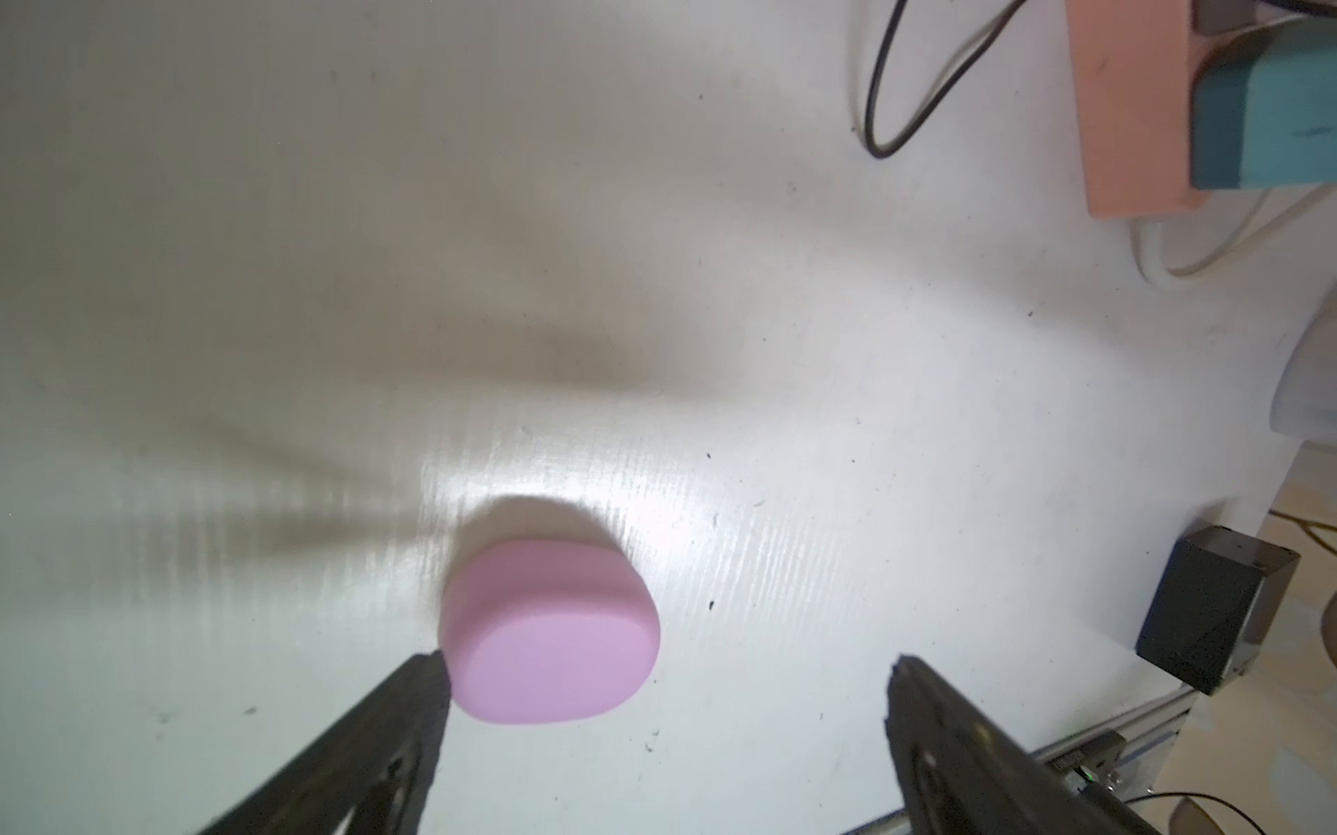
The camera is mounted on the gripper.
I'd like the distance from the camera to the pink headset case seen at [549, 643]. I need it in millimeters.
Approx. 113mm.
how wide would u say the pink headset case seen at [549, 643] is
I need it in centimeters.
Approx. 5.6cm.
